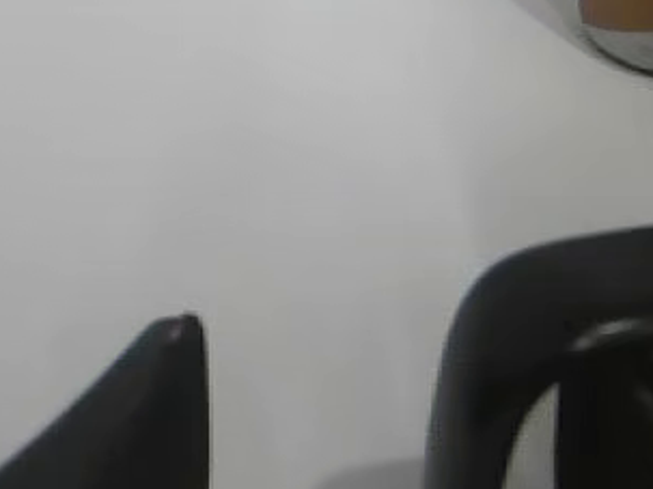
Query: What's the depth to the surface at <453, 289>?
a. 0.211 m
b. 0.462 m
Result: a
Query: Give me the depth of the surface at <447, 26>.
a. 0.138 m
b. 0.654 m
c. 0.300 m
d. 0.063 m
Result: c
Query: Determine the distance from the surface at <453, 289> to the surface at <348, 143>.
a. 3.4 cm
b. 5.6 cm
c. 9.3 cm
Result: b
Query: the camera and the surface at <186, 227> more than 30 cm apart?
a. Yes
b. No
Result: b
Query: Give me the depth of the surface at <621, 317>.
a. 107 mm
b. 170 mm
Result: a
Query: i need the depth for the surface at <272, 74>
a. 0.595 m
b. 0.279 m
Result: b
